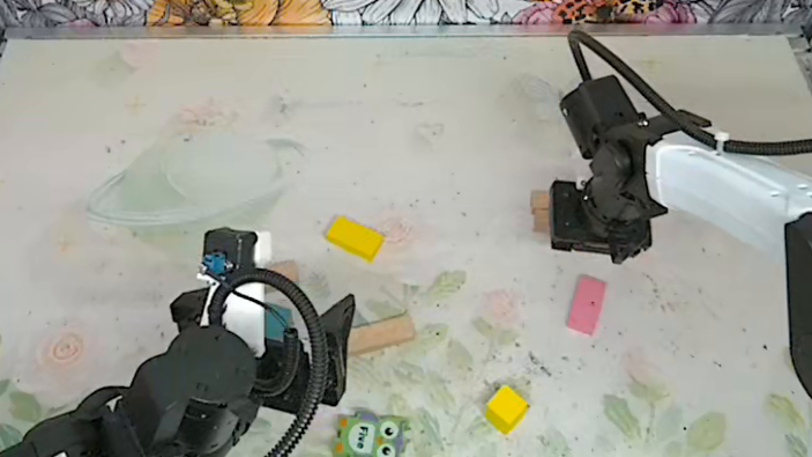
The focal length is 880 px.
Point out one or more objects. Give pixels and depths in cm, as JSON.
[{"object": "yellow cube block", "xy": [507, 407], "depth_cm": 87.6}, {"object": "yellow rectangular block", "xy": [343, 231], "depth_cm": 102.7}, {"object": "green owl toy", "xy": [364, 439], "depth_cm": 86.0}, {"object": "pink rectangular block", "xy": [585, 309], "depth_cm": 96.4}]
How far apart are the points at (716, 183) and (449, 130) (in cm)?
50.4
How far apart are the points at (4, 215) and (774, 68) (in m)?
1.03
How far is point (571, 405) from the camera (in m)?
0.90
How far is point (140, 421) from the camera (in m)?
0.53
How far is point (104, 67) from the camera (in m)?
1.22
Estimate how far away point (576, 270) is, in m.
1.00
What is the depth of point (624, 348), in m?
0.94
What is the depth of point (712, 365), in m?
0.93
